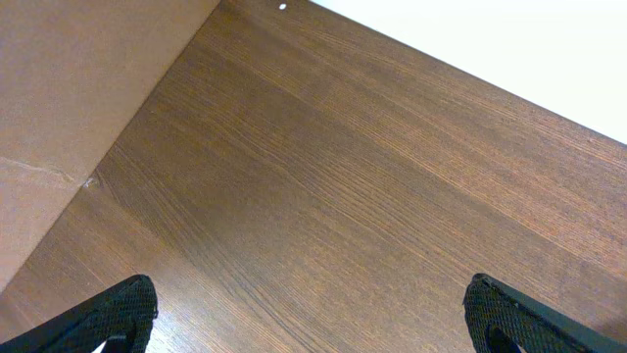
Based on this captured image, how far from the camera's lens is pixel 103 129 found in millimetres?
475

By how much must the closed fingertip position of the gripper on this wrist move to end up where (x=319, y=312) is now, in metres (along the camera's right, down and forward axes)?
(0.007, 0.134, 0.298)

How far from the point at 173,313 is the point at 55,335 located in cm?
41.8

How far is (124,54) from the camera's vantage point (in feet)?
1.458

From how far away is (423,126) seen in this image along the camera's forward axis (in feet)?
1.404

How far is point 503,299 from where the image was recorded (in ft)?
0.254

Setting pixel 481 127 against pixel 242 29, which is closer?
pixel 481 127

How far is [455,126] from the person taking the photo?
0.421 meters

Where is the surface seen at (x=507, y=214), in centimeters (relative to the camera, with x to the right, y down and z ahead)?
(23.5, 4.5, 38.5)

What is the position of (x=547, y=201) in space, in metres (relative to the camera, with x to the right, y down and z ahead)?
(0.281, 0.029, 0.381)

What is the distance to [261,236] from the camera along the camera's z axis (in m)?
0.428

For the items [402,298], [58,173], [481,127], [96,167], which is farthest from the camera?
[96,167]

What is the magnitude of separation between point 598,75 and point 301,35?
376 millimetres

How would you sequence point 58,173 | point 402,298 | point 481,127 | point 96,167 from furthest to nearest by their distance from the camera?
1. point 96,167
2. point 58,173
3. point 481,127
4. point 402,298

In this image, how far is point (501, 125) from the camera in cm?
41.2

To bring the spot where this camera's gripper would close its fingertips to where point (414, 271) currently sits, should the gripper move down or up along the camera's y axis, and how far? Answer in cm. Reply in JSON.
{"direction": "down", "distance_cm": 8.1}

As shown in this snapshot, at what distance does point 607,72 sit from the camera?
32.3 centimetres

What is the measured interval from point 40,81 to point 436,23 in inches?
19.13

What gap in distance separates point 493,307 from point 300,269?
1.133ft

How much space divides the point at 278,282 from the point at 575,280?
0.347 meters

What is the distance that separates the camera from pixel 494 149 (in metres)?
0.406

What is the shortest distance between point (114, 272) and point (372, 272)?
364 millimetres

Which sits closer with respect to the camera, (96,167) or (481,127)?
(481,127)

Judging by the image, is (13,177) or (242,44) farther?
(242,44)

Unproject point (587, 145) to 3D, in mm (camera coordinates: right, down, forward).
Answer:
(337, -39, 389)

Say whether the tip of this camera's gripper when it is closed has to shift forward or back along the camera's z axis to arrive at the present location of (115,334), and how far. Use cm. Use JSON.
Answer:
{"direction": "back", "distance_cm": 1.8}

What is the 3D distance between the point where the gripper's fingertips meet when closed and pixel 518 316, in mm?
53
